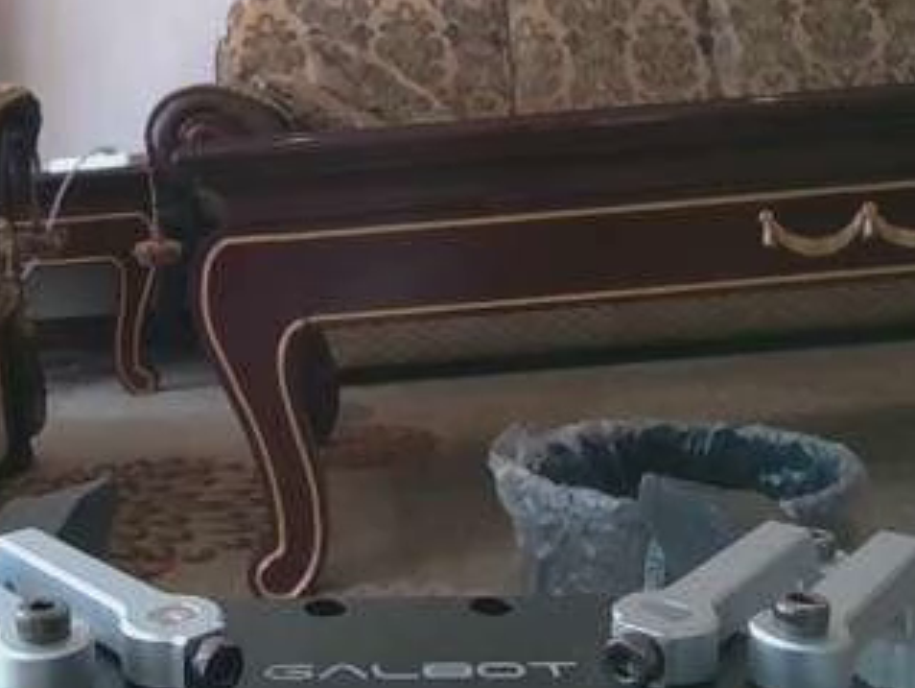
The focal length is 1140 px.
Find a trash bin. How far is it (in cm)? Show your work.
Location: (602, 528)
Edge pixels: (504, 508), (853, 508)
Span in the image = 853 - 504 = 349 px
True span ≈ 20.5 cm
Depth = focal length * true span / span in the image = 1140 * 20.5 / 349 = 67.0 cm
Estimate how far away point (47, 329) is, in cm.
314.8
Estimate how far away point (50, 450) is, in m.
2.08
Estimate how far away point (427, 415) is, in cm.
210.3
